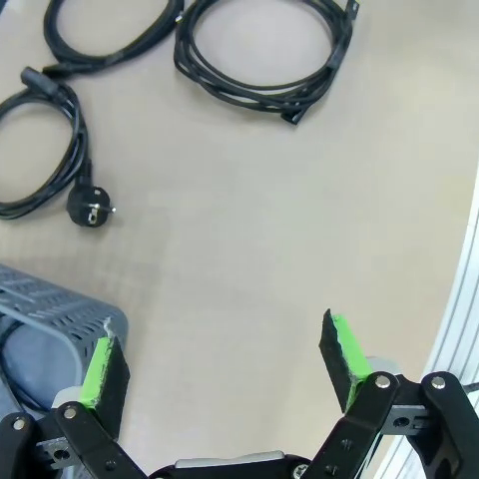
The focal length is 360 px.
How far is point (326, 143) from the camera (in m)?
0.321
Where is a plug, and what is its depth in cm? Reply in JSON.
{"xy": [89, 207], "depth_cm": 30.2}
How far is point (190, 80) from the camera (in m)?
0.326
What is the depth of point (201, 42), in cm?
32.4
